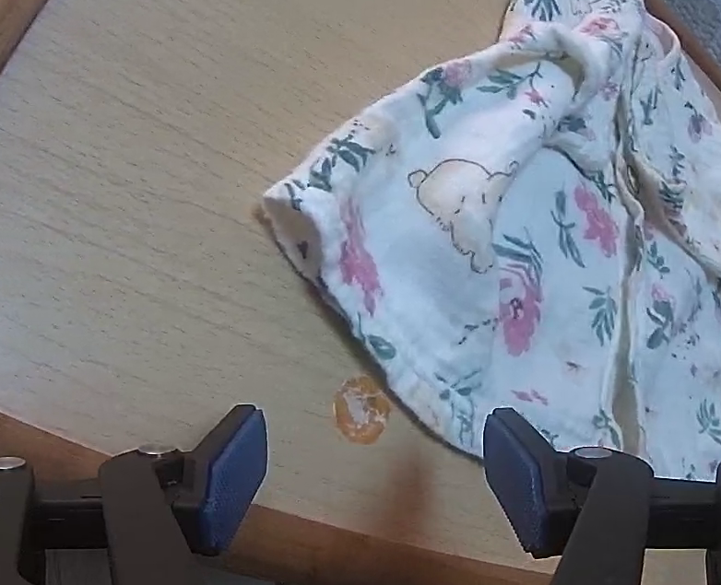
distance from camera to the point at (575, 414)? It's about 24.0 centimeters away.
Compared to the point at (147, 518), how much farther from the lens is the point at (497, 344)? About 14.2 centimeters.
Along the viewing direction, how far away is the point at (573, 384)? It's 24.5 centimeters away.
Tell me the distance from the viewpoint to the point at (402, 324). I'd estimate 20.4 centimeters.
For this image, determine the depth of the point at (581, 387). Roughly 24.7 centimeters from the viewpoint.
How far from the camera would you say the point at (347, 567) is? The depth is 17.1 centimeters.
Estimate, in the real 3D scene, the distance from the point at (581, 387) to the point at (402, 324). Approximately 8.6 centimeters.
